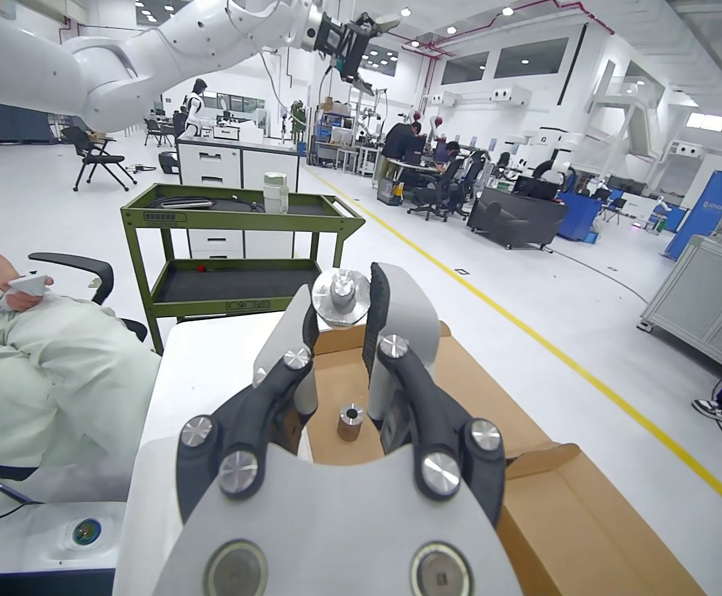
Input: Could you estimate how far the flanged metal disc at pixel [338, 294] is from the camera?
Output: The depth is 0.11 m.
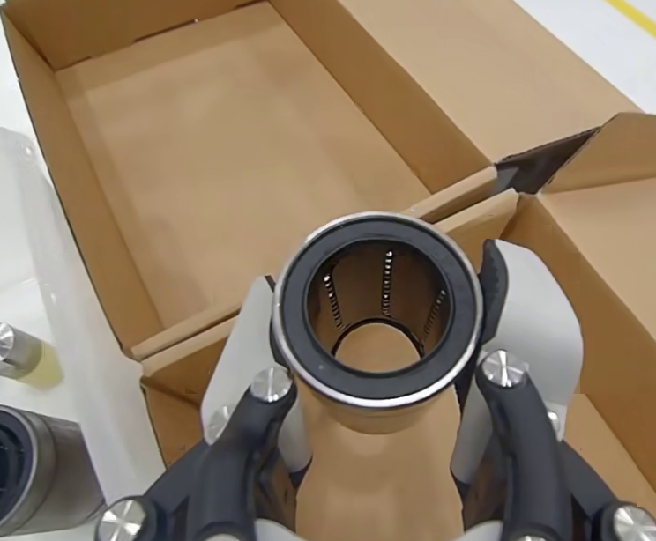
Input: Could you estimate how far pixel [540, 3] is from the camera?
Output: The depth is 1.40 m.
